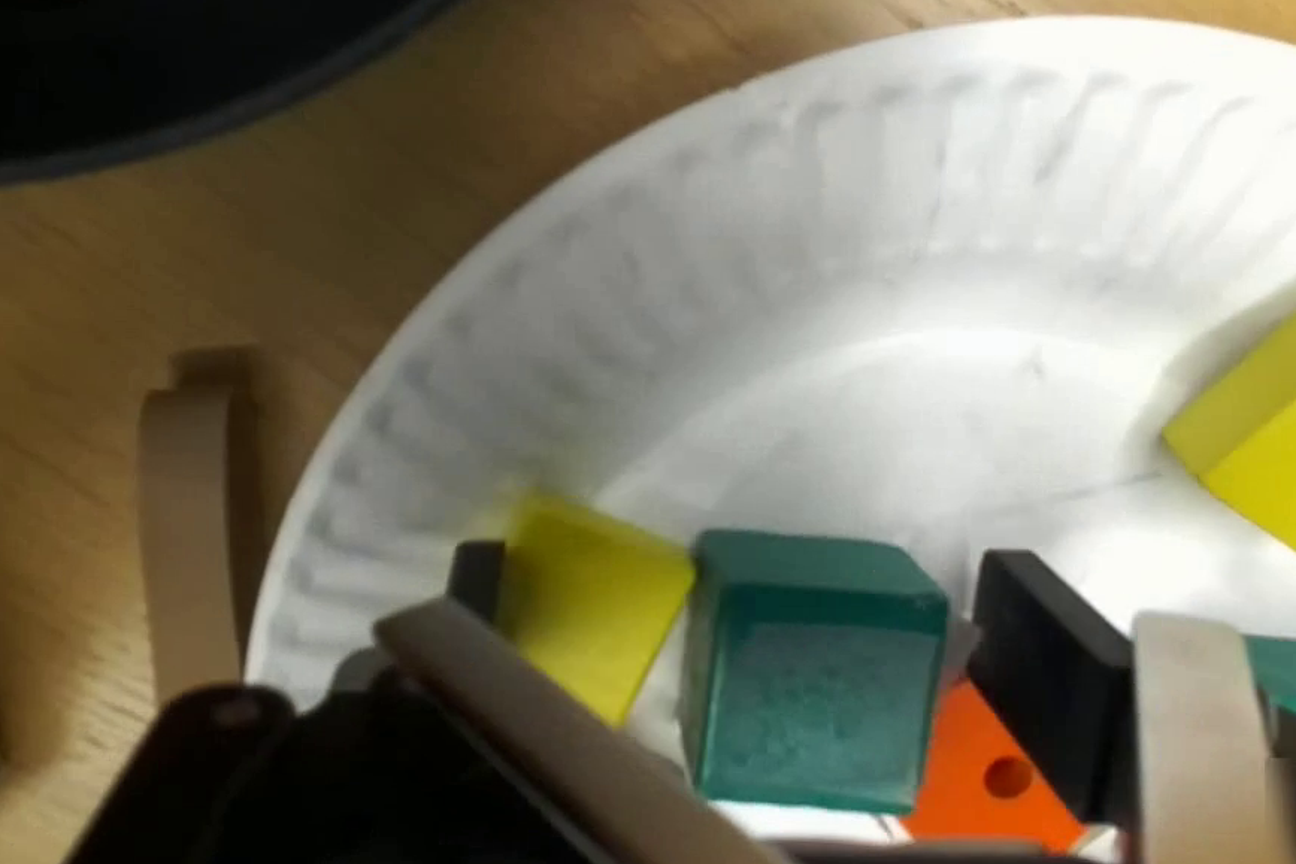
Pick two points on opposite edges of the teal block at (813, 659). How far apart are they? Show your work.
True size ≈ 3.9 cm
Endpoints: (802, 804), (824, 538)
Size in pixels = √((824 − 802)² + (804 − 538)²) = 267 px
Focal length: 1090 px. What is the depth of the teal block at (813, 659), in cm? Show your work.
Depth = focal length × true size ÷ size in pixels = 1090 × 3.9 ÷ 267 = 15.9 cm
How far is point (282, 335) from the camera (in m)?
0.168
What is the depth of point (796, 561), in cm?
16.0
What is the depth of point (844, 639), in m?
0.151
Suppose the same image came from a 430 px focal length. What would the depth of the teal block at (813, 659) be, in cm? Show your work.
Depth = focal length × true size ÷ size in pixels = 430 × 3.9 ÷ 267 = 6.3 cm
